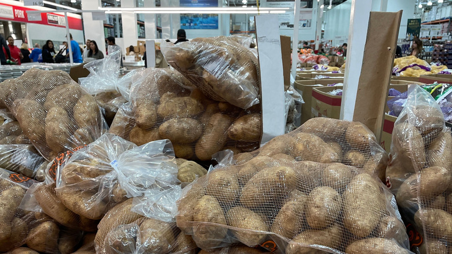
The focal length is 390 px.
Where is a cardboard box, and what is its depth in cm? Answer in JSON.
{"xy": [316, 74], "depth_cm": 271.9}
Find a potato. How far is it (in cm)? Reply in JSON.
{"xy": [361, 205], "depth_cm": 79.4}
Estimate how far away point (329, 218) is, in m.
0.786
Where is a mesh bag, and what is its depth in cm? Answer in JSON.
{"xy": [185, 118], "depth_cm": 114.0}
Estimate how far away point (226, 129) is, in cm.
113.6
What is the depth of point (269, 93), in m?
1.096
